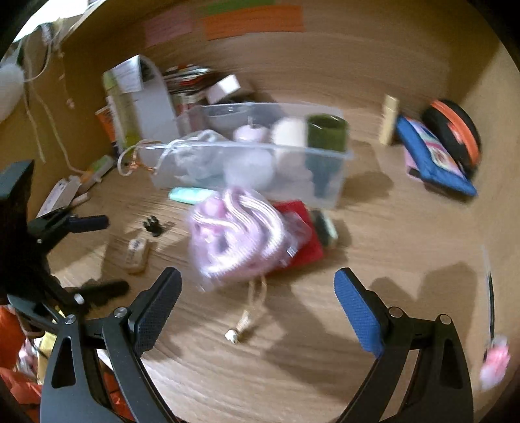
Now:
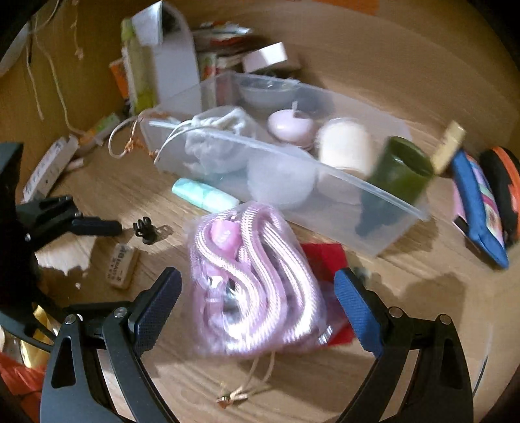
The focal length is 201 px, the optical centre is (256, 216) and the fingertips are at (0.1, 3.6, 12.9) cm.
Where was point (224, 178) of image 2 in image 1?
[208, 181]
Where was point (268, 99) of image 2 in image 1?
[231, 121]
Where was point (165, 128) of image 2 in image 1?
[159, 149]
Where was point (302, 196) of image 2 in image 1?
[266, 175]
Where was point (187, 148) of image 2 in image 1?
[177, 162]
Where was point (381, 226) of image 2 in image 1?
[330, 183]
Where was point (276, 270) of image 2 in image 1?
[252, 217]
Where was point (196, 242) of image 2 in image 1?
[194, 217]
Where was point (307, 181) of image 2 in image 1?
[268, 165]
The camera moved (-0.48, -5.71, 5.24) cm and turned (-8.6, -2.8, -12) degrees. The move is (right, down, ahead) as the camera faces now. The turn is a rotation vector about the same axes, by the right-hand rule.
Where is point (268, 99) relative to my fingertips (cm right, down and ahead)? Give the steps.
Match in image 1: (231, 121)
Lens distortion: too large to triangulate
Estimated depth ~ 25.4 cm
Right of the camera ~ 1.7 cm
Down from the camera ~ -16.8 cm
Offset = (right, down, depth) - fingertips = (1.7, -16.8, 25.4) - (0.1, 3.6, 12.9) = (1.6, -20.4, 12.5) cm
Between the fingers? no
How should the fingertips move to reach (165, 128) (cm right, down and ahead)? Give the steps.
Match in image 1: (159, 149)
Lens distortion: too large to triangulate
Estimated depth ~ 15.0 cm
Right of the camera ~ -8.0 cm
Down from the camera ~ -7.6 cm
Offset = (right, down, depth) - fingertips = (-8.0, -7.6, 15.0) - (0.1, 3.6, 12.9) = (-8.1, -11.2, 2.1) cm
Between the fingers? no
